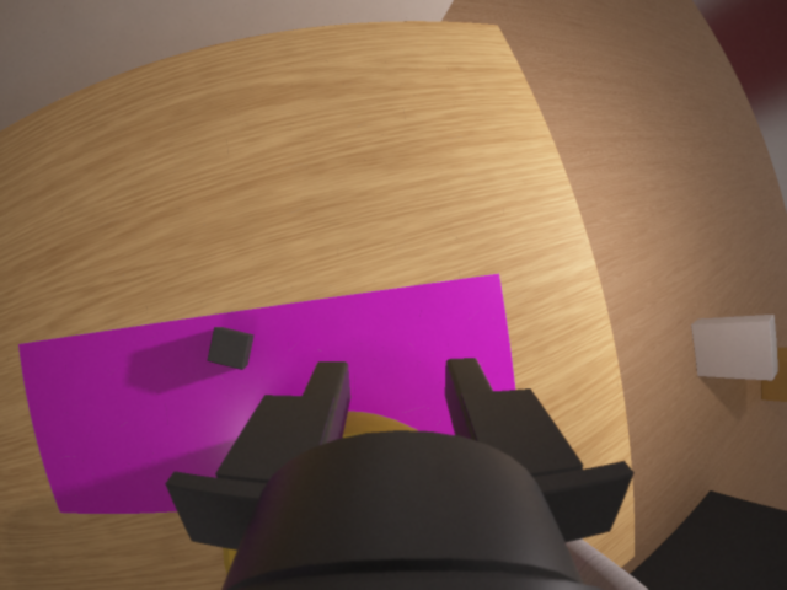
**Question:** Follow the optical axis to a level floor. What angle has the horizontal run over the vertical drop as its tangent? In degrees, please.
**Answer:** 16 degrees

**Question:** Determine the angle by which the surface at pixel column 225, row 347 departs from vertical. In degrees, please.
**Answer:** 90 degrees

